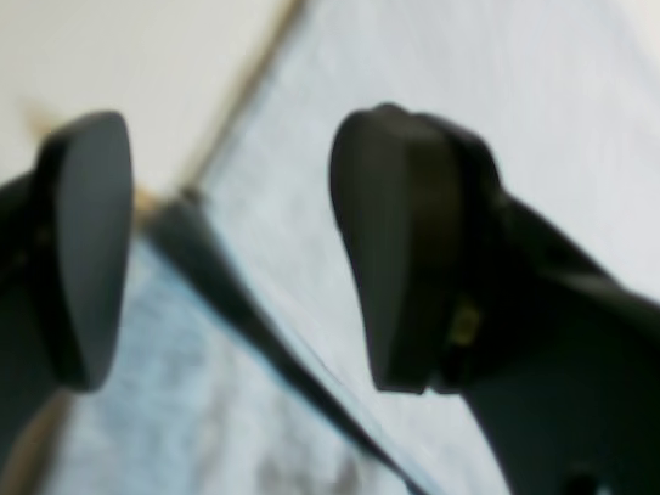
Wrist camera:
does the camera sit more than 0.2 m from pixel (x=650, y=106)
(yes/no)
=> yes
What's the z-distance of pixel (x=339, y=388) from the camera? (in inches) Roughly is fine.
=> 9 in
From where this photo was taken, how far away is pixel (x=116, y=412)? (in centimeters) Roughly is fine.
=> 17 cm
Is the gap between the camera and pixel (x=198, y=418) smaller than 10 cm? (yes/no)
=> no
